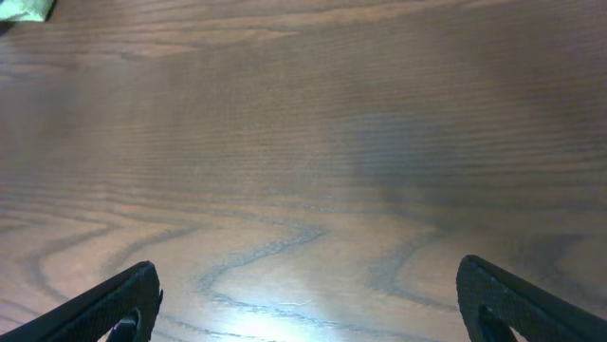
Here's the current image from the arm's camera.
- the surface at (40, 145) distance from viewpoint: 33.8 cm
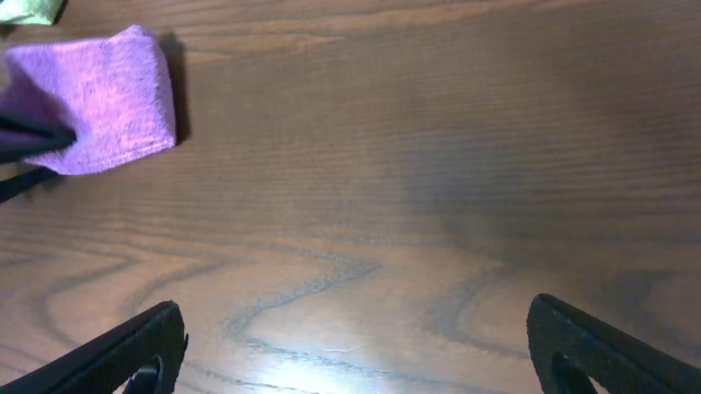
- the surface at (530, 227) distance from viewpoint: 21.1 cm
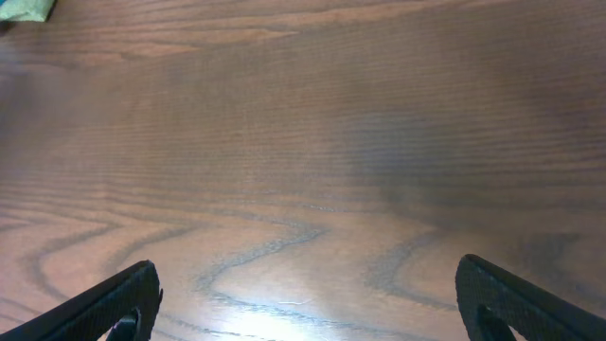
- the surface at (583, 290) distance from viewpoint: 18.0 cm
